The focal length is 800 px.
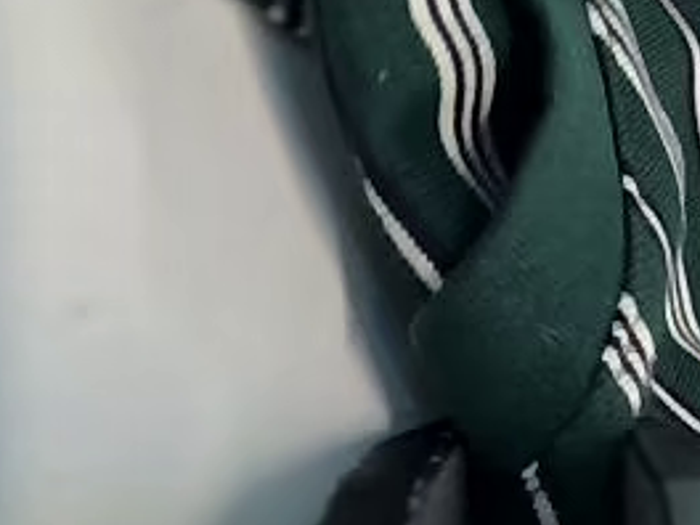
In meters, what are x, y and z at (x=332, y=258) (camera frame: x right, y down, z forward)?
(-0.002, 0.000, 0.102)

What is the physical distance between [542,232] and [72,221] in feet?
0.152

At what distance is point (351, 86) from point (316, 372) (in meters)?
0.034

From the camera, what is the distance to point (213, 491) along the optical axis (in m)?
0.082

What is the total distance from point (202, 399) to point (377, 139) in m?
0.037

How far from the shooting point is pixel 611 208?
9.2 cm

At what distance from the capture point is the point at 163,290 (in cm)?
8.8

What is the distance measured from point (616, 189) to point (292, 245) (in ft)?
0.124

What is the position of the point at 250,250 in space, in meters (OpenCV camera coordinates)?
(-0.010, -0.001, 0.093)

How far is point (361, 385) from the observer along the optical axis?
95mm

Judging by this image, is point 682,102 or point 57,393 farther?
point 682,102

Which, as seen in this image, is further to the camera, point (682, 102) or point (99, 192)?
point (682, 102)

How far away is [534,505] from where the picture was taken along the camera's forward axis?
0.272 ft

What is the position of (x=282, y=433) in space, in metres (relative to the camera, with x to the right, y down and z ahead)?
(-0.007, 0.018, 0.086)

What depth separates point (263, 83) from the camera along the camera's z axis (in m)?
0.102

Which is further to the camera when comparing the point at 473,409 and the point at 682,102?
the point at 682,102

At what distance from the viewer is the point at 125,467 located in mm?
79

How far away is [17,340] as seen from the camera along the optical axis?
0.079 metres

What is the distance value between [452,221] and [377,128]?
14mm

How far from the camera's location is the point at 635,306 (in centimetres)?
9.1
